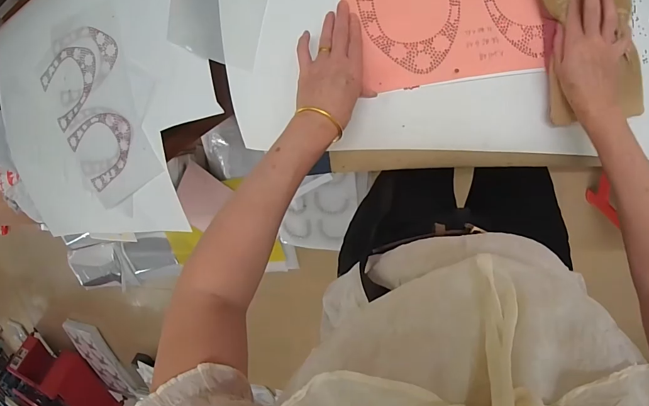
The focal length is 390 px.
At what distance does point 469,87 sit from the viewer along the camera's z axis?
468mm

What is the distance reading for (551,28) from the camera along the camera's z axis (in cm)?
38.3

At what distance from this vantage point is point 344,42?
0.454 meters

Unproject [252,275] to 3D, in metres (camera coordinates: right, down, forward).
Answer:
(-0.072, 0.069, 0.367)

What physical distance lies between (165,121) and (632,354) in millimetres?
731

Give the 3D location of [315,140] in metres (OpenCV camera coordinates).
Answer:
(-0.011, -0.067, 0.415)

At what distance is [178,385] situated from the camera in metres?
0.249

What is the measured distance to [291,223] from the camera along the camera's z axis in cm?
142.6

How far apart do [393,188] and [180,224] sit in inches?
18.17

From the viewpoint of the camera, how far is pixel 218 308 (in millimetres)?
326

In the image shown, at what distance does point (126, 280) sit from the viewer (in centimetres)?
202.9

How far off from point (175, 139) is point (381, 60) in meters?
0.502

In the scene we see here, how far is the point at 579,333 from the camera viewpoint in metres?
0.186

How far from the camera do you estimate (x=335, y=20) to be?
1.527ft

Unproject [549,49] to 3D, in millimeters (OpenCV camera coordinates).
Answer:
(271, -200, 396)
